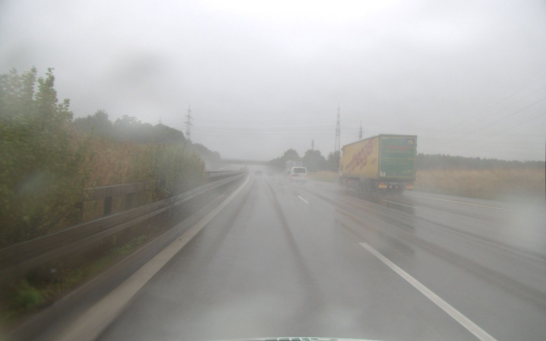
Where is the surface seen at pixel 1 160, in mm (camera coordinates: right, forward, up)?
(-2110, 3512, 56)

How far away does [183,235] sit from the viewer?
10.9 meters

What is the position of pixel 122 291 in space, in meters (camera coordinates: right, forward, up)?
(-1.93, 5.69, -1.47)

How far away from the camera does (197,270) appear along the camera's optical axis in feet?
23.1

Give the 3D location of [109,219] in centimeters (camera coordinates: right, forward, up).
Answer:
(-253, 691, -75)

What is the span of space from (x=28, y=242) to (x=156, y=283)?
1985mm

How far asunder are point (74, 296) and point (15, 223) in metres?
1.14

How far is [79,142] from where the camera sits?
4.75m

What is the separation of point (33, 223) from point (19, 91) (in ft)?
4.59

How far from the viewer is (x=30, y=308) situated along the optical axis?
14.4ft

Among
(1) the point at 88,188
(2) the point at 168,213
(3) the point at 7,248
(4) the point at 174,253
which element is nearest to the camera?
(3) the point at 7,248

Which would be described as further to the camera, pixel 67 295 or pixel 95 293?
pixel 95 293

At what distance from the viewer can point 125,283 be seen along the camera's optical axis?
617 cm

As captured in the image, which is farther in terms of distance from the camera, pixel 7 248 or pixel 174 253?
pixel 174 253

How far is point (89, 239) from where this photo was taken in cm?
616

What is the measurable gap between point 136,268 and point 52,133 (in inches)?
106

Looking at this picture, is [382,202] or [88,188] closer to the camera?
[88,188]

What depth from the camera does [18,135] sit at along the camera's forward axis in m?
4.63

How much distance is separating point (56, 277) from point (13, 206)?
185 cm

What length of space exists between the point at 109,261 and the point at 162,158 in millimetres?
5066

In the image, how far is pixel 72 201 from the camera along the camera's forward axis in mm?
4673

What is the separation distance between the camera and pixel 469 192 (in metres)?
32.3

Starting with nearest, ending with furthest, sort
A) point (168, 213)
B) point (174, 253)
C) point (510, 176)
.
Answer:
point (174, 253) < point (168, 213) < point (510, 176)
